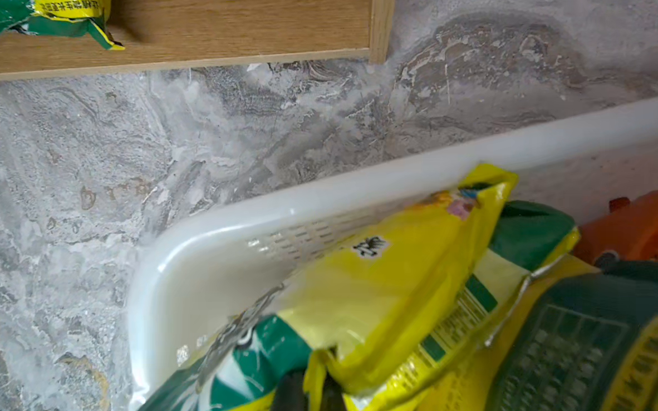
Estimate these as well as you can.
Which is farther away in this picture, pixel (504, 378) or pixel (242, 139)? pixel (242, 139)
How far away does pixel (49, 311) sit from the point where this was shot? about 0.272 meters
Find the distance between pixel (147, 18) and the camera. about 0.257 meters
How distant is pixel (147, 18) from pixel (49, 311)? about 0.213 meters
